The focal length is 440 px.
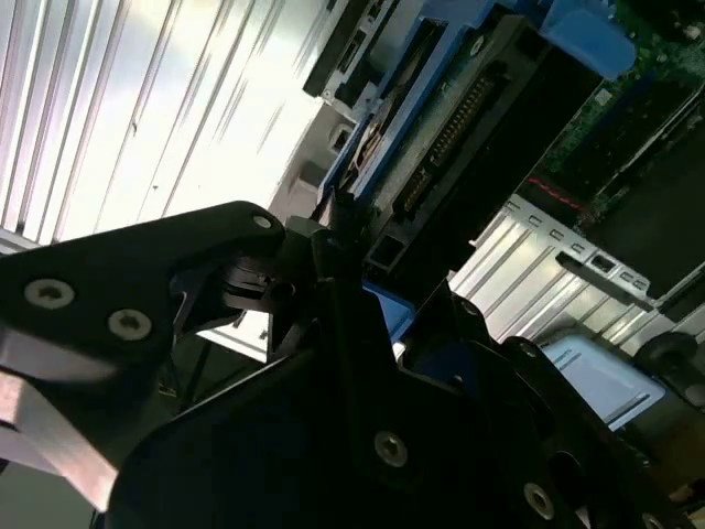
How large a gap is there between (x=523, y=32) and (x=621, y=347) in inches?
25.45

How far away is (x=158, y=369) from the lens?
0.067 metres

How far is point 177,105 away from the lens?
44.2 cm

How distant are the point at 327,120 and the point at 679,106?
12.21 inches

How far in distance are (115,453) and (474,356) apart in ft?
0.232

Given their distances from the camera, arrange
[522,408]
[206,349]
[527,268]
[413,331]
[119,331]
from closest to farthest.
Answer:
1. [119,331]
2. [522,408]
3. [413,331]
4. [527,268]
5. [206,349]

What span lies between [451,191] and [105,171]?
480mm

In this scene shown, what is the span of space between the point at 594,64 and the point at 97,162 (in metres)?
0.508

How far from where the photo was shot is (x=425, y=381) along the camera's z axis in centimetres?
8.7

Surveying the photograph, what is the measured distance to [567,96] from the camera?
99 millimetres

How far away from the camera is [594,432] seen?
9.7 centimetres

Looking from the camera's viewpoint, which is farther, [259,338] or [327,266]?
[259,338]

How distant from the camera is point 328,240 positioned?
0.118 meters

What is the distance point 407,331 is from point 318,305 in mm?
42

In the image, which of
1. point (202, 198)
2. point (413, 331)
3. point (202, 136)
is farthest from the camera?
point (202, 198)

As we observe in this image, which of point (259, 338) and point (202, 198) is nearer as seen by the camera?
point (202, 198)

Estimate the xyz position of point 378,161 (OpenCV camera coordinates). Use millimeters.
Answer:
(9, -33, 144)

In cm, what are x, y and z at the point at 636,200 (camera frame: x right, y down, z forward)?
(30.3, -6.6, 45.9)

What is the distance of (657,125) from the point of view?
1.219 feet

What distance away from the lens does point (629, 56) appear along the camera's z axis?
0.092 meters

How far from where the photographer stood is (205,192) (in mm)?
493

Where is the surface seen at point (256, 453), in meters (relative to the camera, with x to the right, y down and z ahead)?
(-0.014, 0.027, 0.062)

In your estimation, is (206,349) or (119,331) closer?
(119,331)
